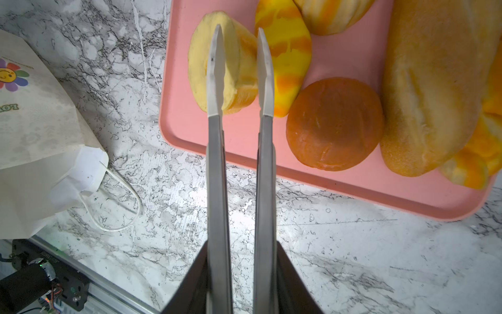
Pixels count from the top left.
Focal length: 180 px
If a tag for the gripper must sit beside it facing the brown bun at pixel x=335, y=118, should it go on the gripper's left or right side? Right.
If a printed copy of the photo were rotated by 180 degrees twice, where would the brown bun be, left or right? Right.
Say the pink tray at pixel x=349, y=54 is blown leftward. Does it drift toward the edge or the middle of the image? The middle.
